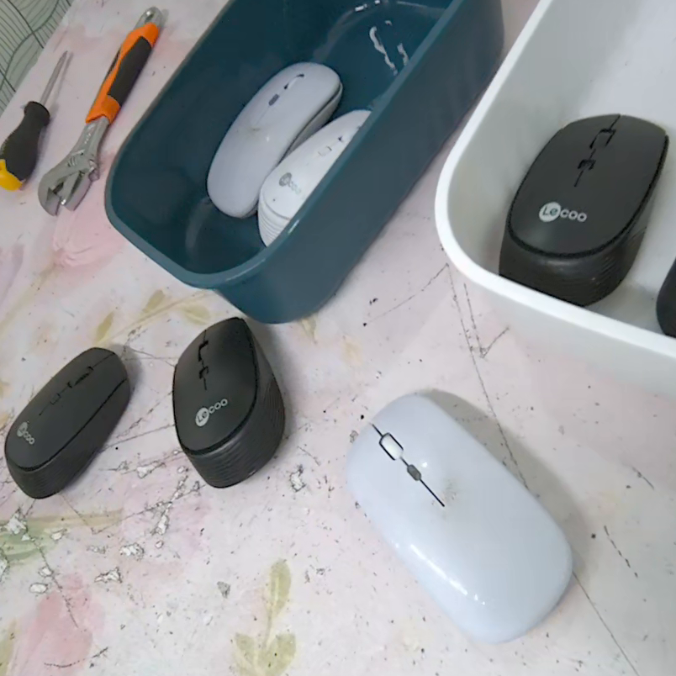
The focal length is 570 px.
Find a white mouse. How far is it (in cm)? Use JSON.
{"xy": [466, 525], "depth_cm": 22.6}
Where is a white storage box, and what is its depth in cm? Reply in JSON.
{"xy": [639, 31], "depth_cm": 29.7}
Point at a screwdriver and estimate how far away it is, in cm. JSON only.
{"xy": [17, 157], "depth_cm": 50.4}
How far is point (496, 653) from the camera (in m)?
0.230
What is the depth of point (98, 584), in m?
0.327
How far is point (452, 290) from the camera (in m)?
0.296
